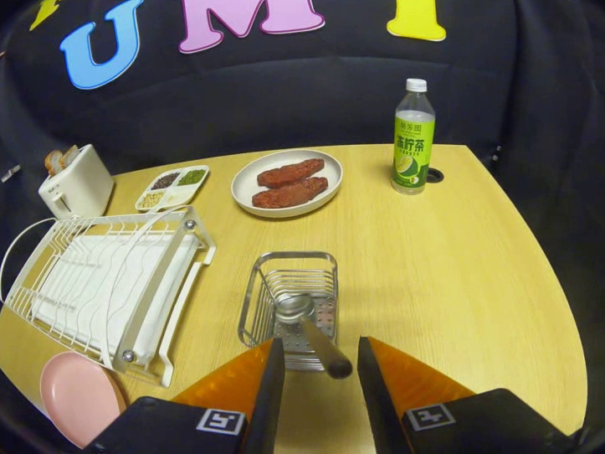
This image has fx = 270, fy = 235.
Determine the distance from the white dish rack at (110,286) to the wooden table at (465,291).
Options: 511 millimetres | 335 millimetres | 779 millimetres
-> 511 millimetres
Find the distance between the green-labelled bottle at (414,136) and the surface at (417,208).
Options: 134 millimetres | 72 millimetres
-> 134 millimetres
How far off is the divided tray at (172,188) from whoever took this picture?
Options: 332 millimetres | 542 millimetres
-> 542 millimetres
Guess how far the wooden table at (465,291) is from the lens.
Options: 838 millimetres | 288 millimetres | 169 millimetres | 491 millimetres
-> 288 millimetres
